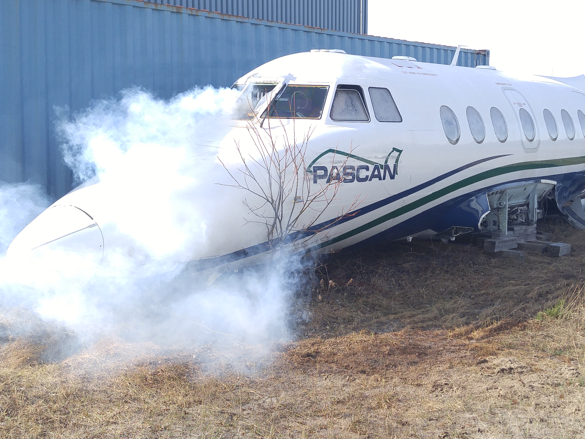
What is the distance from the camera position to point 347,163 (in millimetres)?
9169

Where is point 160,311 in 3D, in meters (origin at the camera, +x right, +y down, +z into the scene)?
(-1.31, 0.92, 8.25)

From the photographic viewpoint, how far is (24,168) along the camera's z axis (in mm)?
10096

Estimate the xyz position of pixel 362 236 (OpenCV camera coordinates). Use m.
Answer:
(0.86, 0.20, 9.80)

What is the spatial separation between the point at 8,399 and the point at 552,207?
13.5 meters

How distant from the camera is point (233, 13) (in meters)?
18.8

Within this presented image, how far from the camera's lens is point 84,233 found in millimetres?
7509

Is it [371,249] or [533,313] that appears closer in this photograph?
[533,313]

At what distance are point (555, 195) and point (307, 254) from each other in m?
7.38

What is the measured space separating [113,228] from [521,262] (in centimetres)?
725

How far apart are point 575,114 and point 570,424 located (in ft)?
33.6

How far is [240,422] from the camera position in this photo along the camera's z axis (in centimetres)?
603

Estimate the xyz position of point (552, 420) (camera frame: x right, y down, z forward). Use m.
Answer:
(1.98, 1.52, 6.00)

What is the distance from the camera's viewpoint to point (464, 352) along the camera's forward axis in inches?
308

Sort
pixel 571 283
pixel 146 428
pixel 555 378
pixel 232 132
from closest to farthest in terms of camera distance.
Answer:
pixel 146 428 → pixel 555 378 → pixel 232 132 → pixel 571 283

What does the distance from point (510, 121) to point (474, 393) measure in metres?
6.68

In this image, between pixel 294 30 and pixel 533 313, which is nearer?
pixel 533 313

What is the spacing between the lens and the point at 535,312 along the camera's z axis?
9407 mm

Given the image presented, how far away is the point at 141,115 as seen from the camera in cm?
1025

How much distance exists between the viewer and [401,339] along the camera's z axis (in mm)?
8311

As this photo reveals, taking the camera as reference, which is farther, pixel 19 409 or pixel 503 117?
pixel 503 117

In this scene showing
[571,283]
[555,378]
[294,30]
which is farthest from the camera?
[294,30]

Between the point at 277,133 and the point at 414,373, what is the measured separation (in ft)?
10.4
